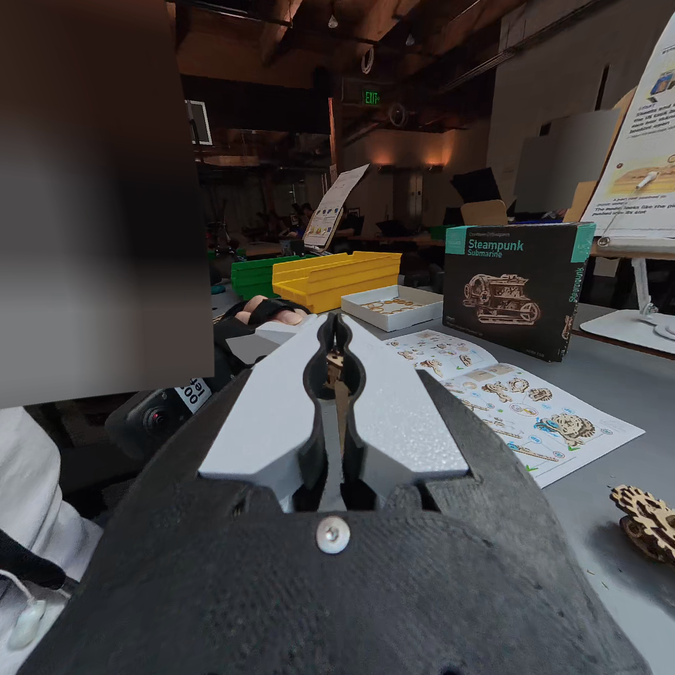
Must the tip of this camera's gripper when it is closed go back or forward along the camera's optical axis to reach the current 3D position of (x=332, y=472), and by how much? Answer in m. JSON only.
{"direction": "forward", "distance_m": 0.089}

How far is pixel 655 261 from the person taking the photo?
1.10 m

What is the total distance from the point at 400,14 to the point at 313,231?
408.2cm

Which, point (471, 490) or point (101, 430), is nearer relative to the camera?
point (471, 490)

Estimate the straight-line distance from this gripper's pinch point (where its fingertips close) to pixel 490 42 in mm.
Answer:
6461

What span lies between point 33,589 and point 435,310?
0.58m

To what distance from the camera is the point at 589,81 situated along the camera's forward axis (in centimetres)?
345.1

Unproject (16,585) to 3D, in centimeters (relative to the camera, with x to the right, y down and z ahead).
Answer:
(-19.7, 15.2, 17.4)

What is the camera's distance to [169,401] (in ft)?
0.76

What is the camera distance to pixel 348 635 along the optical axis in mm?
40

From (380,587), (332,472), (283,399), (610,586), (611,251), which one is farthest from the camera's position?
(611,251)

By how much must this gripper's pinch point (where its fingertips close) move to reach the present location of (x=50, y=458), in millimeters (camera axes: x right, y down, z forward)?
(-247, 118, 92)

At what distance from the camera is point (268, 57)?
392.0 cm

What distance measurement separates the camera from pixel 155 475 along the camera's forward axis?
0.209 ft

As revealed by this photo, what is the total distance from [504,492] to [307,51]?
20.068 ft

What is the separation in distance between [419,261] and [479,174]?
966 mm

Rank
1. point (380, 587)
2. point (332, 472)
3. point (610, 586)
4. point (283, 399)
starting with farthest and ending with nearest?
point (332, 472) > point (610, 586) > point (283, 399) > point (380, 587)

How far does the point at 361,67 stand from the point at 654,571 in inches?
247.94

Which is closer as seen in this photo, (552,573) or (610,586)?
(552,573)

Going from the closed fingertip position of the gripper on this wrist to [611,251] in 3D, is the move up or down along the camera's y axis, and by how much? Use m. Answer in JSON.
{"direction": "up", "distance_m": 0.108}

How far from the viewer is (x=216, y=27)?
369.5 centimetres

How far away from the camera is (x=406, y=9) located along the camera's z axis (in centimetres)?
342.7

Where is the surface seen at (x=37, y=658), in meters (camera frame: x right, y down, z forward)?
(-0.043, 0.046, 0.041)

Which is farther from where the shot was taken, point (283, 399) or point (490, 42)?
point (490, 42)

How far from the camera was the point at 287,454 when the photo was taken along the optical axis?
0.07m

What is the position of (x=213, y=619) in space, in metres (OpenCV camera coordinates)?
(-0.018, 0.041, 0.041)

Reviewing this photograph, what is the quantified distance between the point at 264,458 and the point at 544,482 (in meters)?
0.24
